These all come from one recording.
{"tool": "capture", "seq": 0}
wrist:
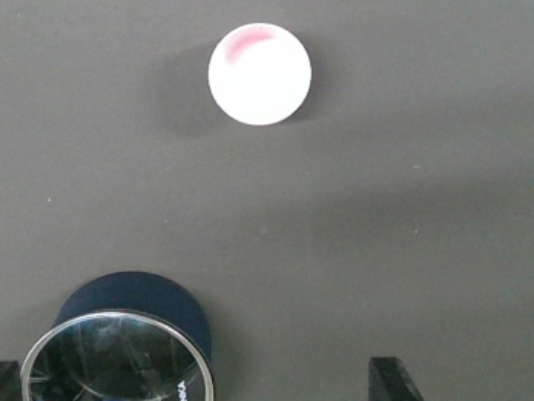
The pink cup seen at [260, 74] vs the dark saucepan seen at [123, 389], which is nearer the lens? The pink cup
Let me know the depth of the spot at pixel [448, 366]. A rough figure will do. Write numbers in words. Twenty-five inches
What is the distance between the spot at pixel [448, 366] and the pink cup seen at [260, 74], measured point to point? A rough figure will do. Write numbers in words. Fifteen inches
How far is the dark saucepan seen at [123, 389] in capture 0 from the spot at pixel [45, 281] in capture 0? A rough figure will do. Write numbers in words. Five inches
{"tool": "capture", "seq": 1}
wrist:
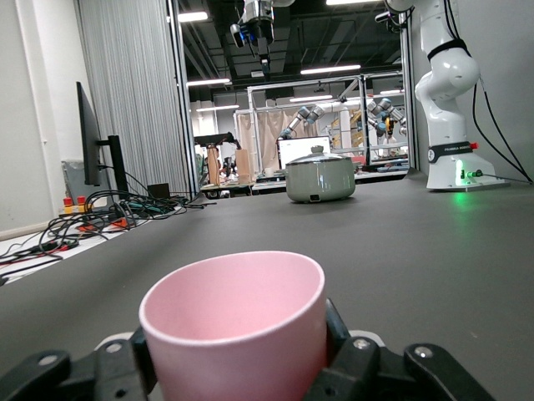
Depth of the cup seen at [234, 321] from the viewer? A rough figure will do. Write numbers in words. Six inches
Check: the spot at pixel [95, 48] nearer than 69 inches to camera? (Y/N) N
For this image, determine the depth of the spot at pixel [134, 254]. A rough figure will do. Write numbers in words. Twenty-four inches
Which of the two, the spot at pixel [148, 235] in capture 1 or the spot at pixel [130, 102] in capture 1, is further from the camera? The spot at pixel [130, 102] in capture 1
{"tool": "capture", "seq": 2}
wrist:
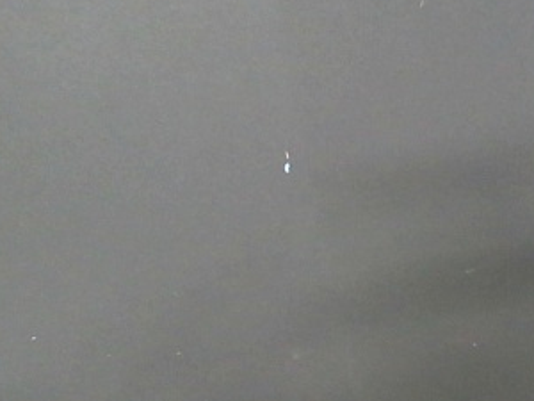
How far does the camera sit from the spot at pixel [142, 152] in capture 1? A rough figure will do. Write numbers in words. One hundred twelve inches
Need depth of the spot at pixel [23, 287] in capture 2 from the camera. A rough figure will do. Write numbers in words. Twenty-two inches
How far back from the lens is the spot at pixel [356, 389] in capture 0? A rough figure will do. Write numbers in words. Twenty-five inches
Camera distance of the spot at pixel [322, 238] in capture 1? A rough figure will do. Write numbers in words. Twenty-two inches
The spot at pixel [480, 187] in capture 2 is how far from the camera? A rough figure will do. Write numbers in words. Twenty inches
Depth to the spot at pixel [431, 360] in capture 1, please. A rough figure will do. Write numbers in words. Four inches
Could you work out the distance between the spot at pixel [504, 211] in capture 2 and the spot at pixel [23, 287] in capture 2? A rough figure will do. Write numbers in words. Fifteen inches
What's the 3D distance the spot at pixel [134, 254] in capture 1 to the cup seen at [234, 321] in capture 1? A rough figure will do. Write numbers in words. Twenty inches
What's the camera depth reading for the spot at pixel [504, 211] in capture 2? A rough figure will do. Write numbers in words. Twenty inches
